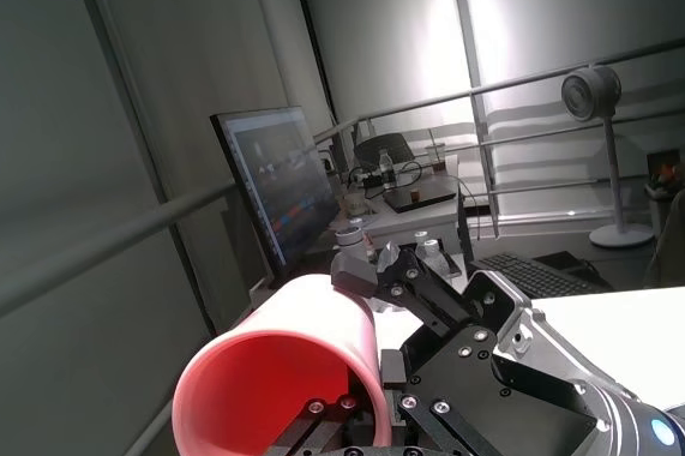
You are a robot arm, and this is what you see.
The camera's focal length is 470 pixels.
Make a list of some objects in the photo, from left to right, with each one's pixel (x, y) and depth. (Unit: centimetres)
- black computer monitor: [275, 161]; 115.2 cm
- black office chair: [367, 153]; 299.4 cm
- clear plastic bottle: [388, 173]; 209.2 cm
- black laptop: [398, 199]; 173.5 cm
- clear plastic bottle: [434, 259]; 107.6 cm
- black keyboard: [535, 280]; 115.6 cm
- white fan: [590, 93]; 236.6 cm

